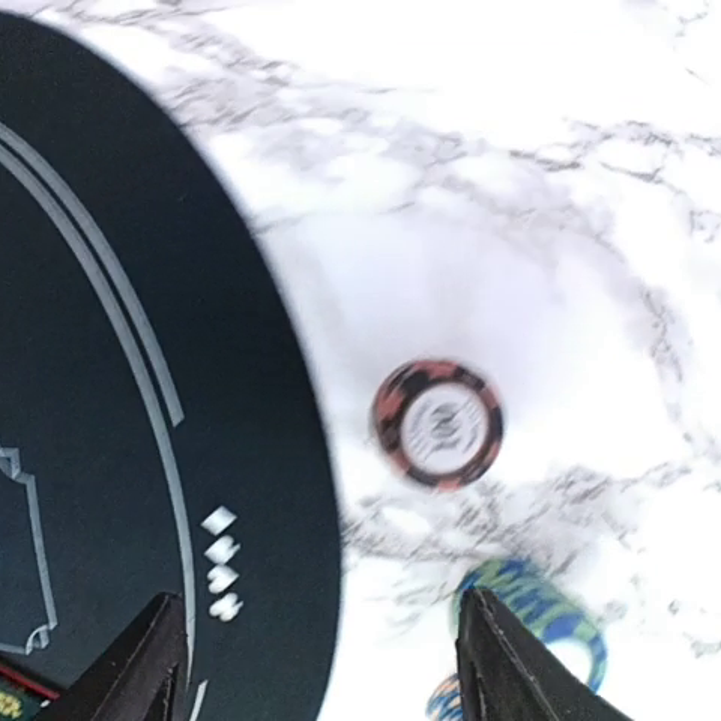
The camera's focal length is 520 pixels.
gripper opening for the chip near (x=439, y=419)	4.3 centimeters.
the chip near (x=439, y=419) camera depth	15.2 centimeters.
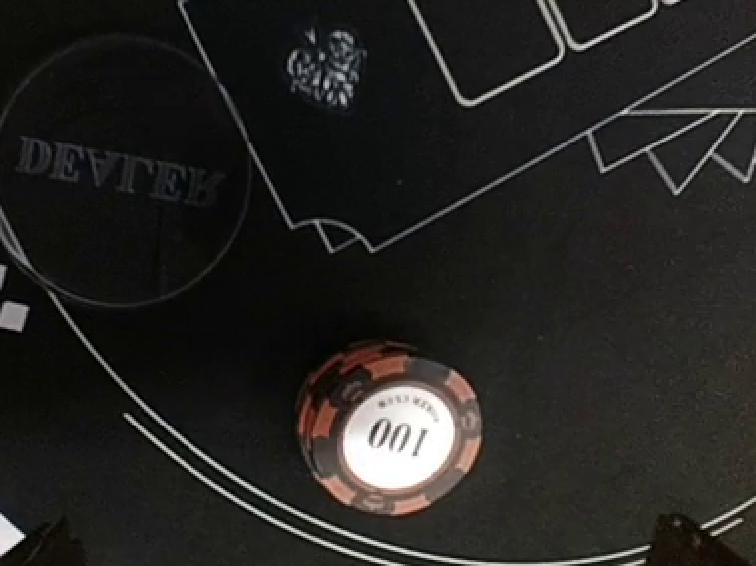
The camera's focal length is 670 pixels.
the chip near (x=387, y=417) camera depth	14.5 centimeters.
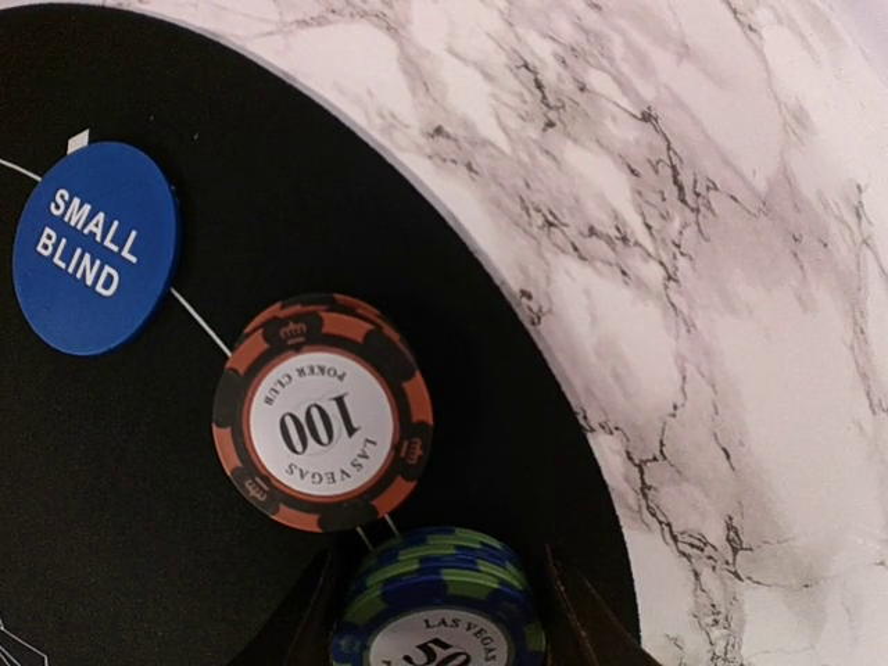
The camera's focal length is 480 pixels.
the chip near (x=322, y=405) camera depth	8.1 centimeters.
